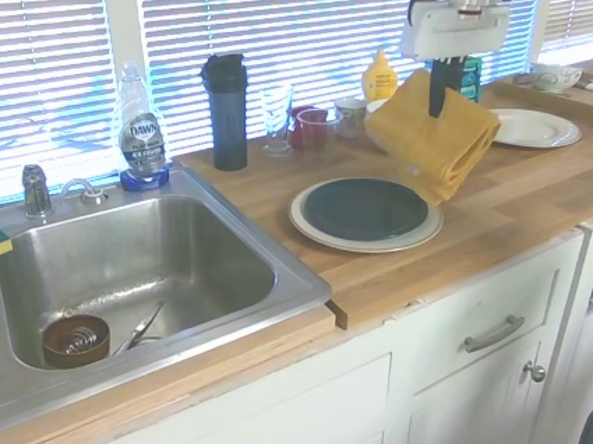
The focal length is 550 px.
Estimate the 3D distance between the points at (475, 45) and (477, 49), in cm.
1.2
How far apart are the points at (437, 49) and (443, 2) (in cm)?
6.6
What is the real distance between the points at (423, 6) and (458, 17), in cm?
6.3
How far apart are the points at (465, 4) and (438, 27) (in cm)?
4.5
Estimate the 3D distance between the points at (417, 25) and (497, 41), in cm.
17.5
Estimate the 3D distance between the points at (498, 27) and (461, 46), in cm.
8.0
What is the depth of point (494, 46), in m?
0.870
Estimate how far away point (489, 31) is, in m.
0.849
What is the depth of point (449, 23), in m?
0.804
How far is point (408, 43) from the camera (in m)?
0.797
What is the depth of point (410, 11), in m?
0.777
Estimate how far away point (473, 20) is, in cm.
82.6
